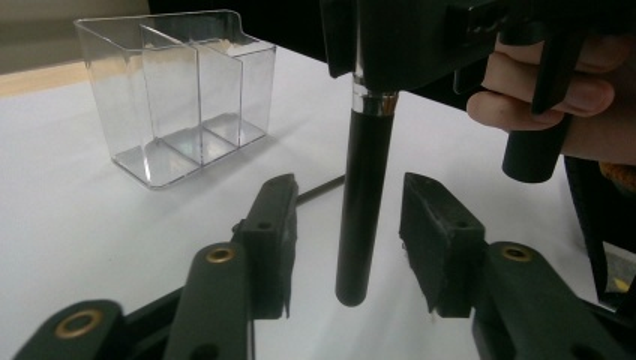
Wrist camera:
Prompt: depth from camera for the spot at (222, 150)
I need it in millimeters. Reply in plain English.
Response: The spot at (222, 150) sits 275 mm from the camera.

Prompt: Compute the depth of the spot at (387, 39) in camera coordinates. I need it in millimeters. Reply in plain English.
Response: The spot at (387, 39) has a depth from the camera of 66 mm.

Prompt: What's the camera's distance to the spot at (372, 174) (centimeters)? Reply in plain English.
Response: From the lens, the spot at (372, 174) is about 9.1 cm away.

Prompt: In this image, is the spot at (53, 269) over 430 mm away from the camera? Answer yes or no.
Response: No.

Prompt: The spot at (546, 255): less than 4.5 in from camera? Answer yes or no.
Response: No.

